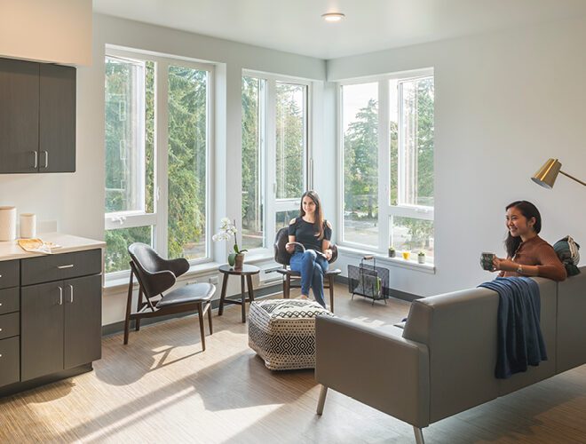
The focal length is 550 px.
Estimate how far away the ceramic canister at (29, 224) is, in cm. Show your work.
Edge pixels: (27, 213), (27, 238)
Actual span ~ 17.7 cm
Apparent span = 238 - 213 = 25 px
Distance = focal length * actual span / apparent span = 550 * 17.7 / 25 = 389.4 cm
